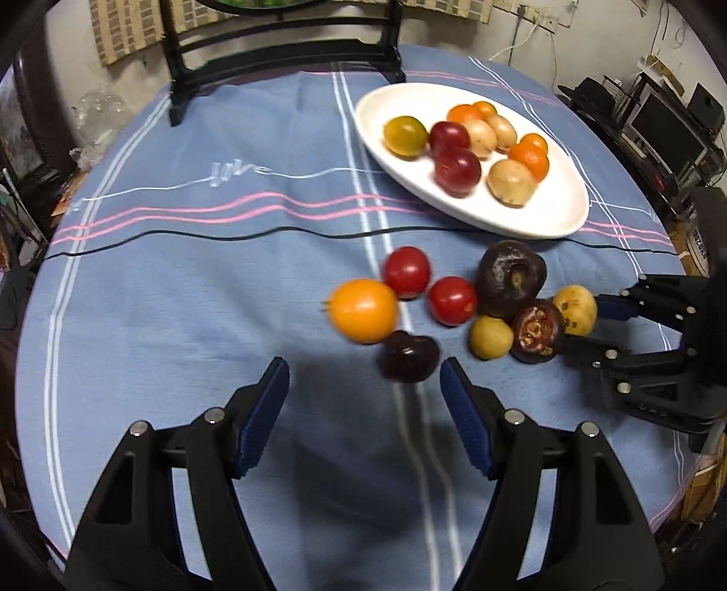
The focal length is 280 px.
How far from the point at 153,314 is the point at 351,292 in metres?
0.142

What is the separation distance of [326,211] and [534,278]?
152mm

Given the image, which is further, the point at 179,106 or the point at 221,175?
the point at 179,106

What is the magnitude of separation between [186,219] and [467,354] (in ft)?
0.772

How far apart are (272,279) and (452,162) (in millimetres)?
158

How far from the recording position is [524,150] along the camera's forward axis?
0.704 feet

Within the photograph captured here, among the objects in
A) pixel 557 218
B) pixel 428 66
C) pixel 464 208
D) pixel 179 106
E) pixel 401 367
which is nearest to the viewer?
pixel 401 367

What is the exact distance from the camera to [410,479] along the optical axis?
125mm

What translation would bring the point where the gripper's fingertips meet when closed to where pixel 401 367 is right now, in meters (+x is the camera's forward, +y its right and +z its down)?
(0.011, 0.020, 0.007)

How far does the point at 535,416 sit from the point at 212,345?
0.211 meters

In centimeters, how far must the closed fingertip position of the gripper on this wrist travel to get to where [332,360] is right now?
3.1

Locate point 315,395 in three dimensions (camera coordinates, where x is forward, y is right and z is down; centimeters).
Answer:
(14.4, -2.6, 5.9)

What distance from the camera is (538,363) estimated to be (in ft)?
0.503

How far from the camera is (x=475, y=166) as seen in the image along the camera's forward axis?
0.193 metres

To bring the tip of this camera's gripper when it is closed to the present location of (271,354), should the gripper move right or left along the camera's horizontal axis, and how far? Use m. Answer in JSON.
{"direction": "left", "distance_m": 0.052}

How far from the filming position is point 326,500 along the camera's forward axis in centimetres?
11.6

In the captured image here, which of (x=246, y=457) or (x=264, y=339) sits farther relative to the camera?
(x=264, y=339)

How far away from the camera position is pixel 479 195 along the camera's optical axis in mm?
222

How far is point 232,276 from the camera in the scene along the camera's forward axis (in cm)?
17.3

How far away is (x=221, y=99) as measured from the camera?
0.989ft

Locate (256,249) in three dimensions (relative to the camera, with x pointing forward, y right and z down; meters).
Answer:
(0.184, -0.074, -0.027)

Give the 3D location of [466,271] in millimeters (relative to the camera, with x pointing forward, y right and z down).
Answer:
(190, 74, -12)

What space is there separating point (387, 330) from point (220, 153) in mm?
240

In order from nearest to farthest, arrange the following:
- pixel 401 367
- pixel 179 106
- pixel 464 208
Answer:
pixel 401 367 < pixel 464 208 < pixel 179 106

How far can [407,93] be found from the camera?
0.272 m

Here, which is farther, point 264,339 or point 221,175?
point 221,175

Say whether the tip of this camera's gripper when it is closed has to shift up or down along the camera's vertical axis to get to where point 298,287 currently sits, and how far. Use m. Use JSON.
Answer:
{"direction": "up", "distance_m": 0.035}
